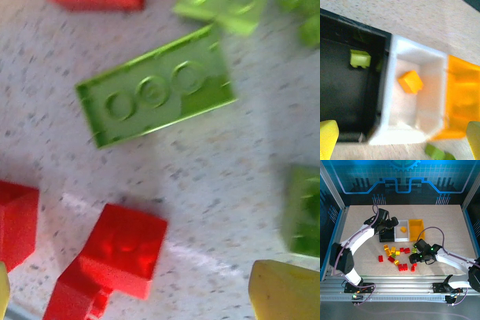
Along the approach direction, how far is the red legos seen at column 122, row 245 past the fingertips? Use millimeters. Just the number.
38
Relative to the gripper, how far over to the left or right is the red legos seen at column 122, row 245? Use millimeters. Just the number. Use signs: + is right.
-2
